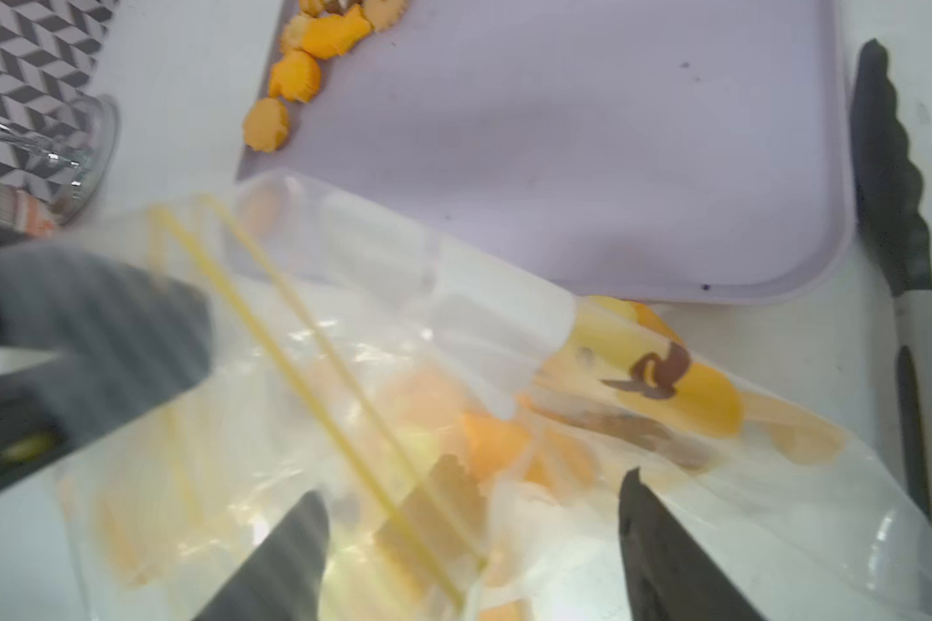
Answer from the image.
fingertip-to-lilac plastic tray at pixel (593, 110) distance:
205 millimetres
